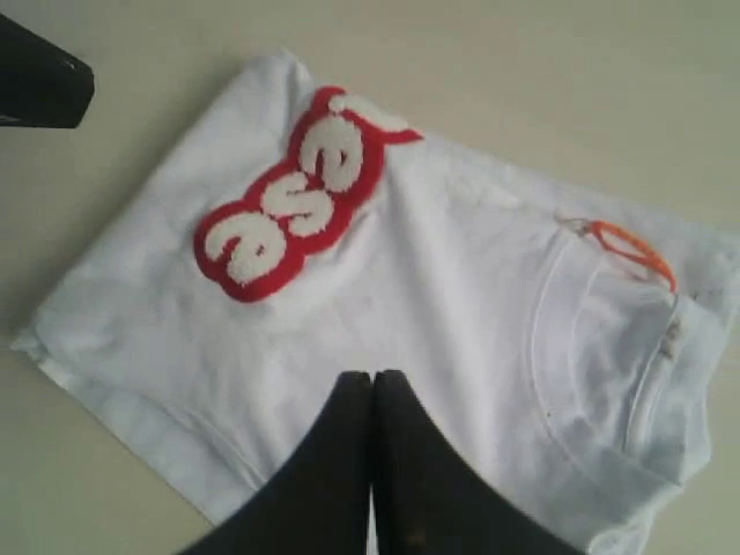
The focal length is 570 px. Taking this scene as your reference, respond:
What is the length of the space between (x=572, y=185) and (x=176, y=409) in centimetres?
24.9

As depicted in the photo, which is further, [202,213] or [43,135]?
[43,135]

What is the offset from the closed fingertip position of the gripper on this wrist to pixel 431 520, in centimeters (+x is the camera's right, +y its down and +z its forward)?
(0.6, -0.3, -5.3)

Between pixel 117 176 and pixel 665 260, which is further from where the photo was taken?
pixel 117 176

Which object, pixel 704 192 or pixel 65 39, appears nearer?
pixel 704 192

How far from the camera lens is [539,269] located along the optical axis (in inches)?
12.17

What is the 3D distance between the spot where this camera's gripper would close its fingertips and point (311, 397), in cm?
18.0

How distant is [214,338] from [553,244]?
19.1cm

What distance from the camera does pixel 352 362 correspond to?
298 mm

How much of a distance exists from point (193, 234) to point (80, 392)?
0.335 ft

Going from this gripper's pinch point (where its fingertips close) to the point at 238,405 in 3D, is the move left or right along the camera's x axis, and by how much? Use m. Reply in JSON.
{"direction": "left", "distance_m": 0.068}

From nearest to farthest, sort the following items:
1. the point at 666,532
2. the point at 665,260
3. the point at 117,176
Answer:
1. the point at 666,532
2. the point at 665,260
3. the point at 117,176

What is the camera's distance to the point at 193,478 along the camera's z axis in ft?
0.931

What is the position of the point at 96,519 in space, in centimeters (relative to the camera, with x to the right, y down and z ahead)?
(-13.1, 12.8, 27.8)

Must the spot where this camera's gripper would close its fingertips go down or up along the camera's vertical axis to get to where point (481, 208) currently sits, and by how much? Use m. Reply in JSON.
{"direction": "up", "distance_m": 0.060}

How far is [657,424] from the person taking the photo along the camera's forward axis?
272 millimetres

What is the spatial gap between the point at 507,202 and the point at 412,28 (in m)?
0.148

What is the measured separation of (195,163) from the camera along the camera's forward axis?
1.137ft

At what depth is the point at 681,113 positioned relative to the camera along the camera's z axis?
0.341 metres

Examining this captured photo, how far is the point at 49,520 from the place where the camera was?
280mm

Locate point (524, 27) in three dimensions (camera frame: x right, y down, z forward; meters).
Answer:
(0.104, -0.151, 0.381)

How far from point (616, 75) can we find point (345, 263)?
20.7cm

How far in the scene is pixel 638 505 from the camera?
0.258 m

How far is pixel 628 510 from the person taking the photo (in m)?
0.258

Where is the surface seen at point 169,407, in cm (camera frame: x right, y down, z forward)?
(-10.2, 7.9, 29.5)

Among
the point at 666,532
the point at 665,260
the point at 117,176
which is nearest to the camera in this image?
the point at 666,532

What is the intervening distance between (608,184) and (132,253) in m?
0.272
